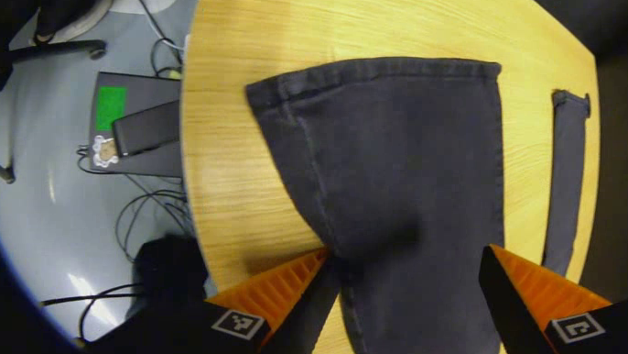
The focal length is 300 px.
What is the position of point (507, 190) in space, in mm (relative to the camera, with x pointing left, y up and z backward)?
(-187, -20, -243)

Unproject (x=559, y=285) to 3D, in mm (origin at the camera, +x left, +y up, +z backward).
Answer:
(-90, -56, -79)

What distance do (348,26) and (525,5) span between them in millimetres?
283

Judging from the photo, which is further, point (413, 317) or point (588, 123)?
point (588, 123)

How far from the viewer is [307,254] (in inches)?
6.23

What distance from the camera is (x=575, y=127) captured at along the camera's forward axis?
319 mm

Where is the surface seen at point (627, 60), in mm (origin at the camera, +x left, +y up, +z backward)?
(-730, 310, -339)

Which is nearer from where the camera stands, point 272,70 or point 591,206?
point 272,70

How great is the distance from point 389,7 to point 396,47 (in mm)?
32

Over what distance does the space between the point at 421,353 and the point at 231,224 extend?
0.664ft

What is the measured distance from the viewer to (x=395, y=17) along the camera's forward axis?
157 millimetres

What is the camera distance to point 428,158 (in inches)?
7.02

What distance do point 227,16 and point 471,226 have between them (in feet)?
0.76

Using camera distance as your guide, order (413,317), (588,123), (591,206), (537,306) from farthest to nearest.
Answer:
(591,206)
(588,123)
(413,317)
(537,306)

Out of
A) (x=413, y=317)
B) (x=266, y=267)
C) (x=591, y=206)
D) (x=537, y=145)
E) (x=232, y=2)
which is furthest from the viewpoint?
(x=591, y=206)

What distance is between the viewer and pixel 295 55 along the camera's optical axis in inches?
5.41

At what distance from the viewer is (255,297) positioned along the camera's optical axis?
4.24 inches

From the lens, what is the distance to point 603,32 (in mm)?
374

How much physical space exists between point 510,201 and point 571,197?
0.775 ft

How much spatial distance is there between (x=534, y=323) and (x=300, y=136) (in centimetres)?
13.3

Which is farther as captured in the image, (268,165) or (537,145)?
(537,145)

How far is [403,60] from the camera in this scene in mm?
160

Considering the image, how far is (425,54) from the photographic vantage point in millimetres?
172
